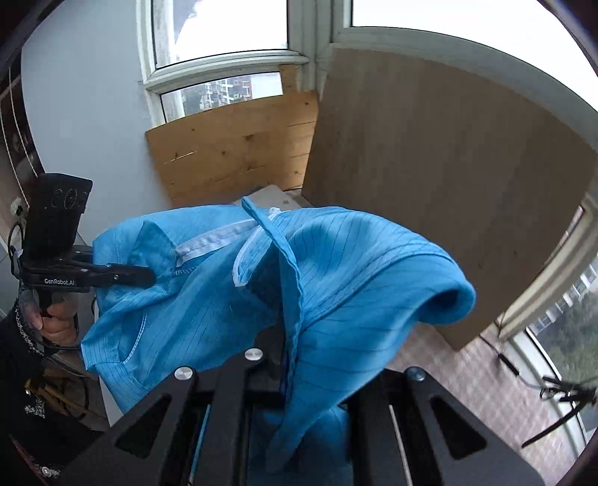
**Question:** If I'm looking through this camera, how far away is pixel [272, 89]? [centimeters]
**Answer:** 46.5 centimeters

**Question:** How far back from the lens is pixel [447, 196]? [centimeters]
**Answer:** 28.9 centimeters

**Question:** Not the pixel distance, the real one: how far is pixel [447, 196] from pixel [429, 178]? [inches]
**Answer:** 1.7 inches

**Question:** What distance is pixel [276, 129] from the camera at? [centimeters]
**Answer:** 51.7 centimeters

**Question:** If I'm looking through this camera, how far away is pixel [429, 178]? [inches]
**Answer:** 12.1 inches

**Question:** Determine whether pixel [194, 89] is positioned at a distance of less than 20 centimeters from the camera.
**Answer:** No

